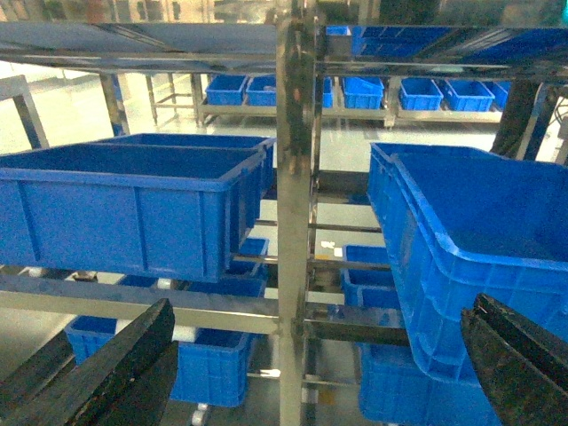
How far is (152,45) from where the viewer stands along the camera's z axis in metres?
0.510

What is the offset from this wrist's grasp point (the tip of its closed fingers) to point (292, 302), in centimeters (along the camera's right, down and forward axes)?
(-0.9, 8.6, 39.1)

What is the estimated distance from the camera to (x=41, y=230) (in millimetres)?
573

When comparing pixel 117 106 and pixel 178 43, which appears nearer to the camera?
pixel 178 43

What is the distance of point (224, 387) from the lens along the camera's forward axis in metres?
0.803

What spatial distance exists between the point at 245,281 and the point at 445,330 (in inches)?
28.97

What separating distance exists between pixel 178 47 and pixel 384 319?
0.500m

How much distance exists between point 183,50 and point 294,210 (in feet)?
1.156

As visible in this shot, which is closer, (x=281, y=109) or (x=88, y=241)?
(x=281, y=109)

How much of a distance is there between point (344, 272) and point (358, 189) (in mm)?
274

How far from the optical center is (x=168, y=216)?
53.0 centimetres

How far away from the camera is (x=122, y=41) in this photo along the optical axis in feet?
1.564

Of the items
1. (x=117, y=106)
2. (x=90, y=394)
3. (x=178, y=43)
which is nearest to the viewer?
(x=90, y=394)

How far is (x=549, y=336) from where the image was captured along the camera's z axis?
3.13 inches

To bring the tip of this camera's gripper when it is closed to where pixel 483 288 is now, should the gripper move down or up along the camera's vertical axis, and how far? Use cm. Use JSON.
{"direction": "down", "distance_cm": 4.0}

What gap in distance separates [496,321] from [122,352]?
0.087 meters

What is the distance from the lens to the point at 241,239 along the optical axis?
689 millimetres

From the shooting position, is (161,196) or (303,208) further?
(161,196)

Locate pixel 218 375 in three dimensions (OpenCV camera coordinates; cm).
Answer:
(-16.3, 33.9, 79.2)

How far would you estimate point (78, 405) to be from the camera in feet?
0.204

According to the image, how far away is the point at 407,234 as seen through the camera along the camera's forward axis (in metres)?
0.513

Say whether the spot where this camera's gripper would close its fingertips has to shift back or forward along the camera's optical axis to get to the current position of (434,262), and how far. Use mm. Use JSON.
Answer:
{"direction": "forward", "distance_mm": 278}

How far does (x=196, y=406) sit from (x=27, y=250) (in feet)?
1.695

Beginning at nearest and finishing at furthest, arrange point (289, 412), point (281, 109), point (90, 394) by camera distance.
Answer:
point (90, 394)
point (281, 109)
point (289, 412)

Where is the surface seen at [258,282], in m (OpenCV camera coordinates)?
(-0.098, 0.174, 1.043)

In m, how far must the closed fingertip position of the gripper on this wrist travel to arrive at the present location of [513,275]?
0.298

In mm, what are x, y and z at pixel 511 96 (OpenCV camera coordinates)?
(637, -370, 1035)
